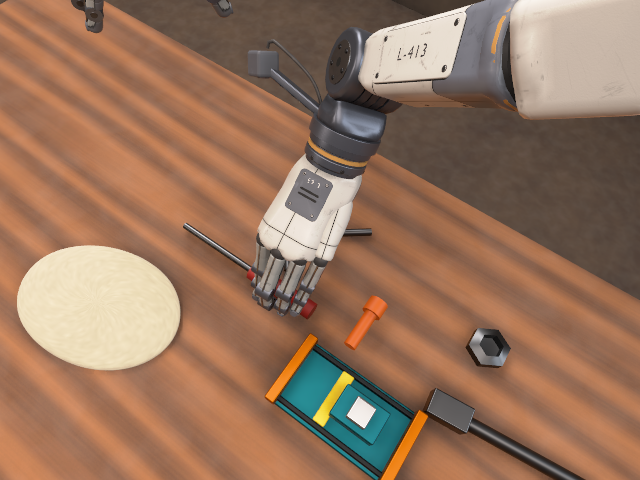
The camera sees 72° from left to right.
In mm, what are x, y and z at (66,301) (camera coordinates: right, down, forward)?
(-292, 71, 506)

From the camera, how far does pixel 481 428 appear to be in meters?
0.460

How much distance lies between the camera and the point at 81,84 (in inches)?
26.78

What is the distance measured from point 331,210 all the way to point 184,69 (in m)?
0.448

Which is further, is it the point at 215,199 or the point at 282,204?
the point at 215,199

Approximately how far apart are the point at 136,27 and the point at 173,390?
0.605 metres

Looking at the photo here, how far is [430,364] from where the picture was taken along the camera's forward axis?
50.4cm

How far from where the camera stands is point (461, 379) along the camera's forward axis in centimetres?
49.7

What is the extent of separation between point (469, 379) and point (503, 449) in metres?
0.076

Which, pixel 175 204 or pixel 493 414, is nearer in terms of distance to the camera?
pixel 493 414

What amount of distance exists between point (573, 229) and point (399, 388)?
131.4 cm

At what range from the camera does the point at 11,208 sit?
1.894 feet

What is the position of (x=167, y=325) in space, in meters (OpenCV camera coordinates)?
(-0.175, 0.098, 0.504)

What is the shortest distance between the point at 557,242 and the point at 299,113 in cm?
119.7

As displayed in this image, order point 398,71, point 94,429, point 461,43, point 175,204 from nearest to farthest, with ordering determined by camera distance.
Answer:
point 461,43, point 398,71, point 94,429, point 175,204

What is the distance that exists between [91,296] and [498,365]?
0.472 metres

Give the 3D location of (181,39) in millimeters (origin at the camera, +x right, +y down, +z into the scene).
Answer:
(-595, -862, 1885)

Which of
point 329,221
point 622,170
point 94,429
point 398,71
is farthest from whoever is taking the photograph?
point 622,170

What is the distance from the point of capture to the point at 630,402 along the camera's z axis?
49.2cm

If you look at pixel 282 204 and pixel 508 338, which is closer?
pixel 282 204

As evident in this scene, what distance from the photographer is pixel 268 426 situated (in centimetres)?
46.8

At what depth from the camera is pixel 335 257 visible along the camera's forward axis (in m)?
0.561

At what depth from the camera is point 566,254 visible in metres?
1.476
